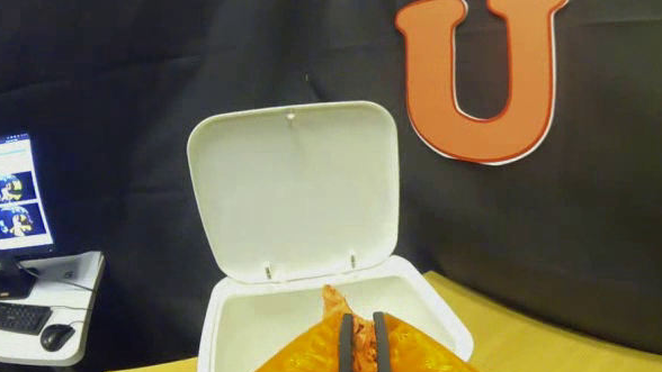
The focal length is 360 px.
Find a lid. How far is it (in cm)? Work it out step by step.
Location: (295, 164)
Endpoints: (197, 202), (397, 182)
Size in pixels = sqrt((397 - 197)^2 + (202 - 182)^2) = 201 px
True size ≈ 19.2 cm
Depth = focal length * true size / size in pixels = 360 * 19.2 / 201 = 34.4 cm
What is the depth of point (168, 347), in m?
0.95
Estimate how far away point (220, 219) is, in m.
0.31
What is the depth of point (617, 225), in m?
0.36
